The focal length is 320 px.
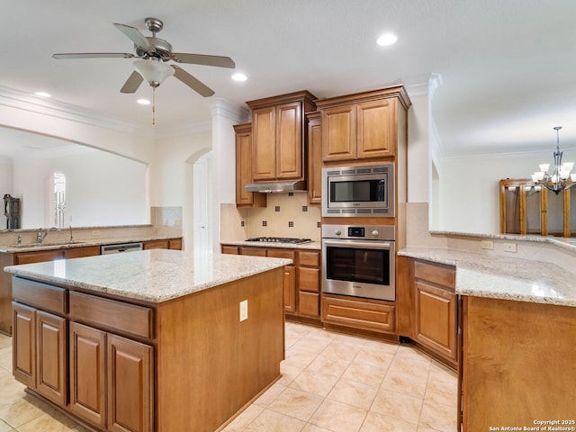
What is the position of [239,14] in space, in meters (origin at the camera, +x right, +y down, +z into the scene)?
(-0.34, -1.42, 2.24)

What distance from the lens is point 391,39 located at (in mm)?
2529

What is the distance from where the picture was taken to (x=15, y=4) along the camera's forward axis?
2.11 metres

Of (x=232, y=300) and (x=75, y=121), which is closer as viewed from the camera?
(x=232, y=300)

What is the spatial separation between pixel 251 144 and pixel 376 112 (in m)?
1.71

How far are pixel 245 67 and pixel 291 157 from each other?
1.11 meters

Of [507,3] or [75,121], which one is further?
[75,121]

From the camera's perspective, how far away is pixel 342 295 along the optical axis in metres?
3.27

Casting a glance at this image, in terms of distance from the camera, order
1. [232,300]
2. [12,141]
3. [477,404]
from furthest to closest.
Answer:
[12,141]
[232,300]
[477,404]

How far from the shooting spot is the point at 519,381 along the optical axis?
4.72ft

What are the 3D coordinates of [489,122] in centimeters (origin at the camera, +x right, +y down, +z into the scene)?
(308, -143, 484)

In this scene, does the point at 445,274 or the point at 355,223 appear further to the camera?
the point at 355,223

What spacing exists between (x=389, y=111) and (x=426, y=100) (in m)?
0.58

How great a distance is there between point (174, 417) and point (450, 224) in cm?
760

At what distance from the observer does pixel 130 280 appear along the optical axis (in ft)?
5.49

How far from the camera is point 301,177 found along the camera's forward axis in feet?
12.2

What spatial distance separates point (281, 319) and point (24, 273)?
1680 millimetres

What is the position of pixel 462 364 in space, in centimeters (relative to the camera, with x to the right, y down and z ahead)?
(87, 74, 158)

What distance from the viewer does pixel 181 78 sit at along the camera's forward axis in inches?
92.4

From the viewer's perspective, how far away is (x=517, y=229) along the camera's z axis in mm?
6750

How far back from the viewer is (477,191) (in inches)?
283

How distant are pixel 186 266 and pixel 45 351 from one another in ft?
3.11

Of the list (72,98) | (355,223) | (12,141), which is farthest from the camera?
(12,141)
